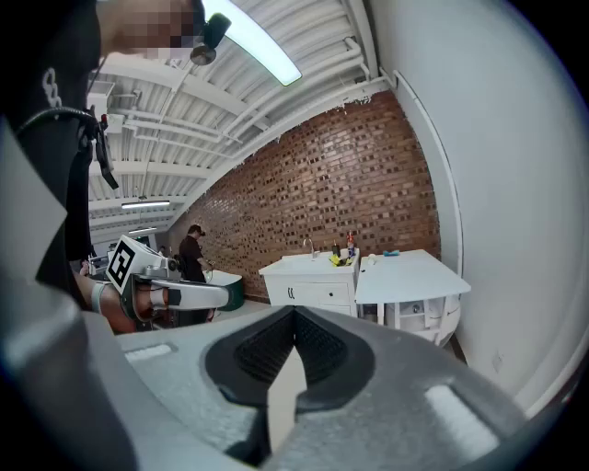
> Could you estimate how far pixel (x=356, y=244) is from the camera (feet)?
4.7 feet
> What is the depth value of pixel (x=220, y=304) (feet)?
0.5 feet
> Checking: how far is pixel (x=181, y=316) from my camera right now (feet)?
0.5 feet
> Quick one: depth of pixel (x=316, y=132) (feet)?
4.8 feet
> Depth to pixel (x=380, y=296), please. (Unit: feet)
2.0 feet
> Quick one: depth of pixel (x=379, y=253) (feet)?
4.4 feet
